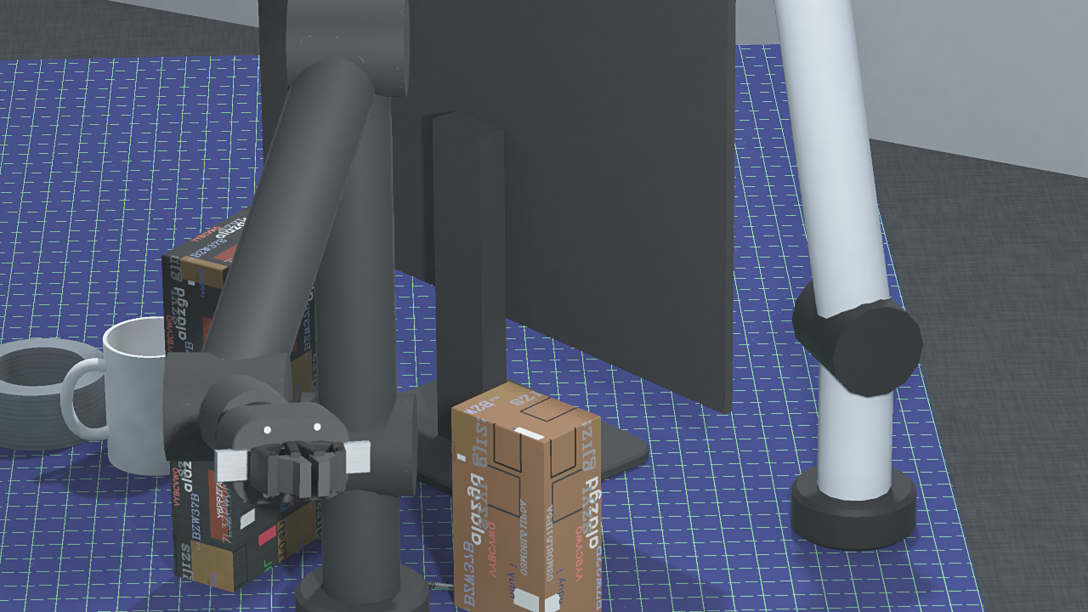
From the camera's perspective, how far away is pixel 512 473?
12.104ft

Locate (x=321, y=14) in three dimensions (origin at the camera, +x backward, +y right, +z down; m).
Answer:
(-3.525, -0.155, -0.202)

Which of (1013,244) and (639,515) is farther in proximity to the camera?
(1013,244)

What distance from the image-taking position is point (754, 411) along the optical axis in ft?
13.42

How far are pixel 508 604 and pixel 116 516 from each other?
1.187ft

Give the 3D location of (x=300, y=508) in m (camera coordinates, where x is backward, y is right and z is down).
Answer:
(-3.854, -0.185, 0.154)

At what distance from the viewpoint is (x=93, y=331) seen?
13.933 feet

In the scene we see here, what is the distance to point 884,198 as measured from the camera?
21.948 feet

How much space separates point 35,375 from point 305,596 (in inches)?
19.02

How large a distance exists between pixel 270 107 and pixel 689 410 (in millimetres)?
420

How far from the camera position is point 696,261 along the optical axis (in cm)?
377.4

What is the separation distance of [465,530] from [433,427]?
308 mm

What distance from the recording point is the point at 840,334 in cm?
378.2

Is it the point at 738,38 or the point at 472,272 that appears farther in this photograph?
the point at 738,38

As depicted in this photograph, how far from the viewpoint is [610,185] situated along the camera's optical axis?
382.5cm

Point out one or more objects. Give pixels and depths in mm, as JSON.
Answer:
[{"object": "box", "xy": [526, 503], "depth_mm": 3688}]

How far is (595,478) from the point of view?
3.71m

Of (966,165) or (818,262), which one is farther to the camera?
(966,165)
